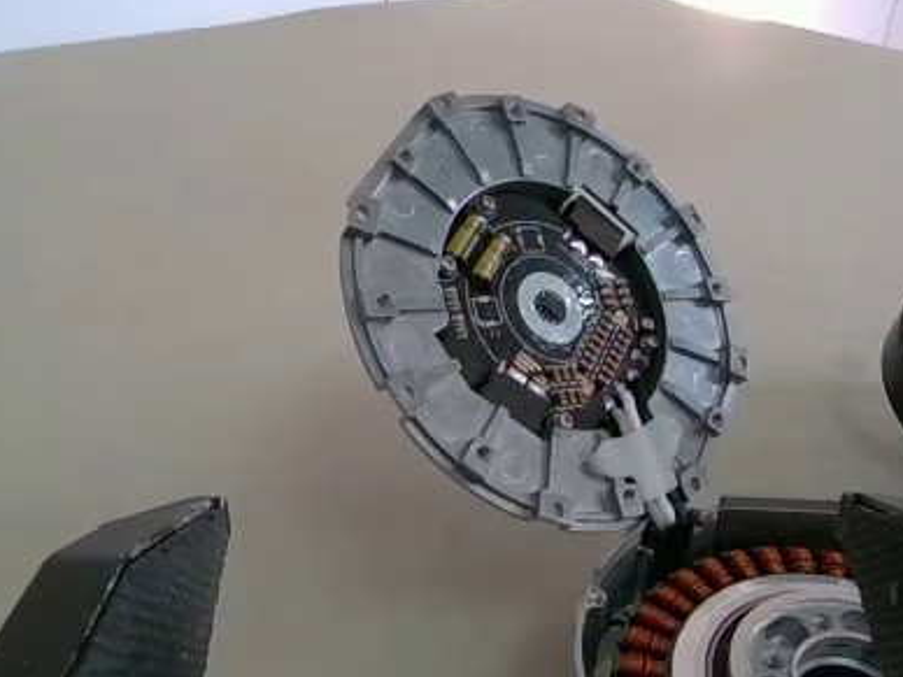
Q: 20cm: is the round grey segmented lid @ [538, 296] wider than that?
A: No.
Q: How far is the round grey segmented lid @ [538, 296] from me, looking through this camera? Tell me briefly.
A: The round grey segmented lid @ [538, 296] is at a depth of 15.9cm.
